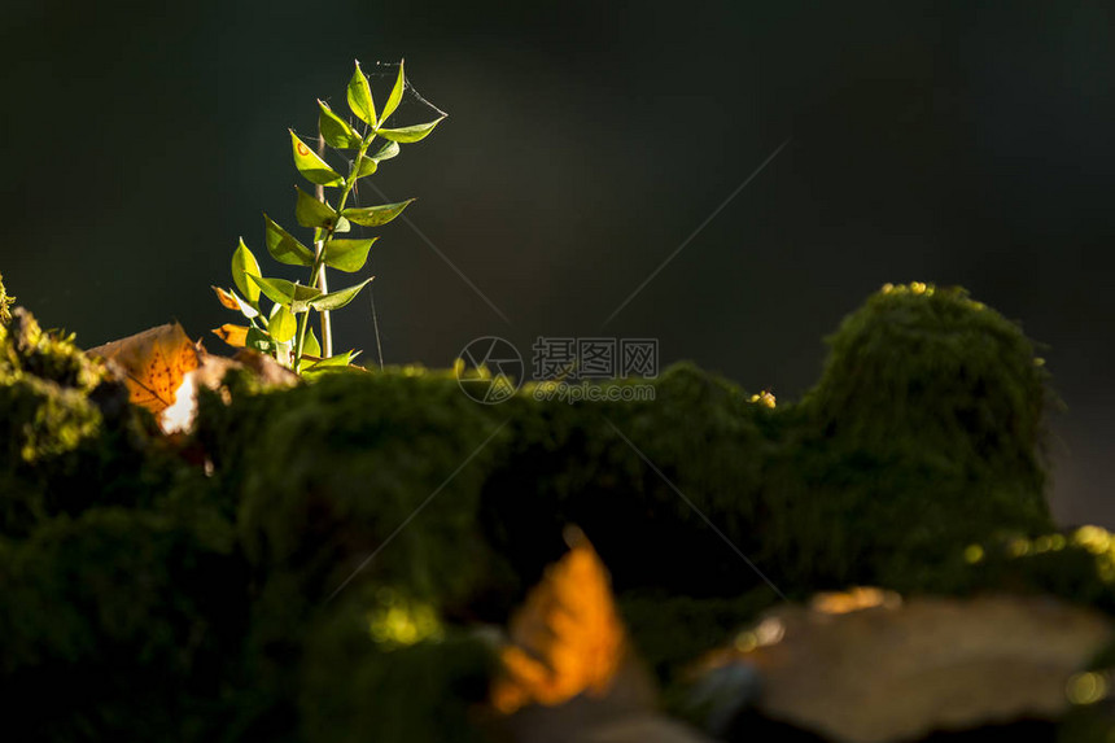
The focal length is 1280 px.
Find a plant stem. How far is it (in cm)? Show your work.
Location: (320, 254)
Opposite edges: (300, 371), (372, 130)
Apparent size = √((372 - 300)² + (371 - 130)²) = 252 px
Physical size ≈ 10.1 cm
Distance = focal length × physical size / apparent size = 1280 × 10.1 / 252 = 51.3 cm
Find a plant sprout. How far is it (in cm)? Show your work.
Location: (326, 243)
Opposite edges: (266, 352), (401, 64)
Apparent size = √((401 - 266)² + (352 - 64)²) = 318 px
Physical size ≈ 12.7 cm
Distance = focal length × physical size / apparent size = 1280 × 12.7 / 318 = 51.1 cm
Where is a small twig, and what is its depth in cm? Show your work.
Location: (322, 270)
Opposite edges: (319, 132), (327, 355)
Apparent size = √((327 - 319)² + (355 - 132)²) = 223 px
Physical size ≈ 9.5 cm
Distance = focal length × physical size / apparent size = 1280 × 9.5 / 223 = 54.5 cm
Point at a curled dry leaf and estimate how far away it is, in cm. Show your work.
Location: (179, 372)
Opposite edges: (88, 352), (296, 377)
Apparent size = √((296 - 88)² + (377 - 352)²) = 209 px
Physical size ≈ 7.6 cm
Distance = focal length × physical size / apparent size = 1280 × 7.6 / 209 = 46.5 cm
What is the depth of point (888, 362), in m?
0.403
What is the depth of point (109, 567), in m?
0.338
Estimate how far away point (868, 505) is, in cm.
38.1
